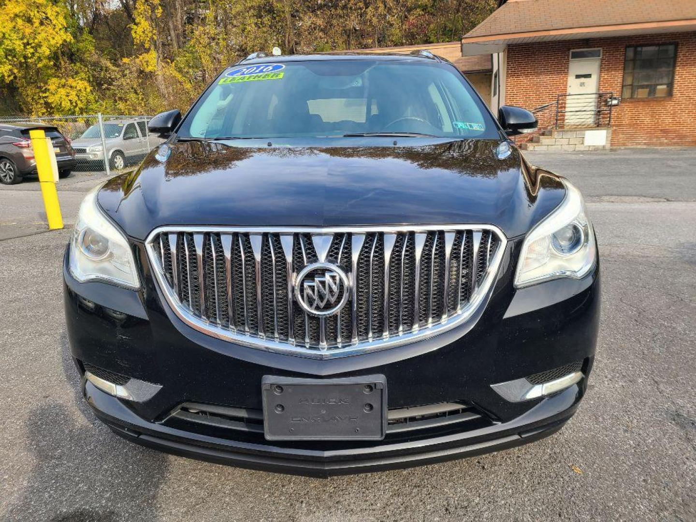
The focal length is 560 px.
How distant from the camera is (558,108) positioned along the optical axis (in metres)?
20.0

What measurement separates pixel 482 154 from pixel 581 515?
1469mm

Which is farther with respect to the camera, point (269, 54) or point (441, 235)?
point (269, 54)

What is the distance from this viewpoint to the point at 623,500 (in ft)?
6.80

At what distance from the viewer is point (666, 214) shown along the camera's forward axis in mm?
7715

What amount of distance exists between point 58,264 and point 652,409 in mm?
5326

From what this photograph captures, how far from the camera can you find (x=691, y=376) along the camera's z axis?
9.93ft

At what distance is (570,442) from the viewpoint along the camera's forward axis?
2441 mm

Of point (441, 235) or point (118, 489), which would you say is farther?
point (118, 489)

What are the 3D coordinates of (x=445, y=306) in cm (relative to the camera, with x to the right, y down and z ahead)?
(31, 14, 179)

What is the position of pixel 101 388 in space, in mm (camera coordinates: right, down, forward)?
(-879, 454, 1990)

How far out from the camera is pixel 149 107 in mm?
24219

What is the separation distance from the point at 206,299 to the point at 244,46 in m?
25.0

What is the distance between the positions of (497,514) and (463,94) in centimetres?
233

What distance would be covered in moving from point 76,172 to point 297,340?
1695 centimetres

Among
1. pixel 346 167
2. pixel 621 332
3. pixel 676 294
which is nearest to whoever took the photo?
pixel 346 167

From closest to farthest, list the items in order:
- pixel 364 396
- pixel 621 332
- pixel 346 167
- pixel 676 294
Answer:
1. pixel 364 396
2. pixel 346 167
3. pixel 621 332
4. pixel 676 294

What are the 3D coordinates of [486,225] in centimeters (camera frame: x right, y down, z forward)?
(45, -11, 181)

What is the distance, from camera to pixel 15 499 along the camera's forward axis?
214cm

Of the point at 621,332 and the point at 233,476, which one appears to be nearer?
the point at 233,476

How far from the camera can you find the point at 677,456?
232 centimetres

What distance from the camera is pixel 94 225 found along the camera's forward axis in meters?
2.04

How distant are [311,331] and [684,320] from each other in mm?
3163
